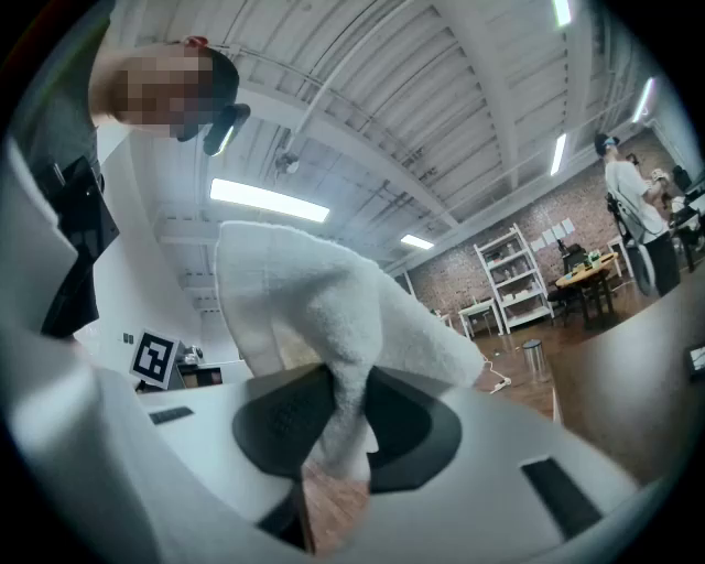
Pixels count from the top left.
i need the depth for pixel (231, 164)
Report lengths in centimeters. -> around 136 cm
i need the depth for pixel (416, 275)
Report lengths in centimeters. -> around 481 cm
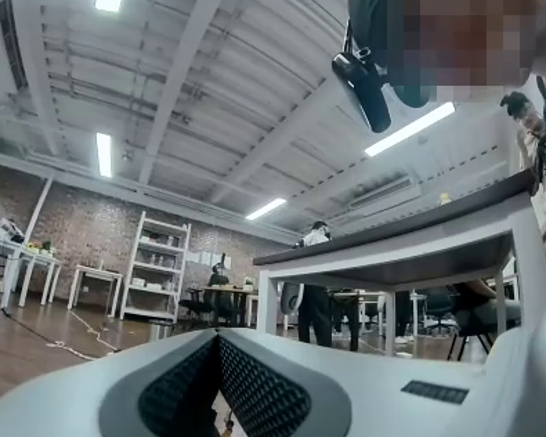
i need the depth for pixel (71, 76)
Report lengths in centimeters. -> around 159 cm
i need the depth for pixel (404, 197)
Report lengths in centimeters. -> around 414 cm
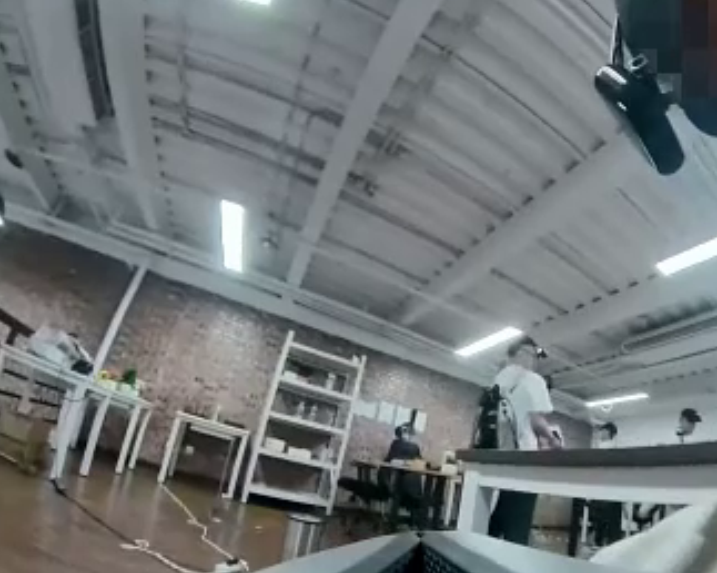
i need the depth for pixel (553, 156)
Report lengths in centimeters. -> around 220 cm
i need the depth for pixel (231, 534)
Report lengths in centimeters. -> around 190 cm
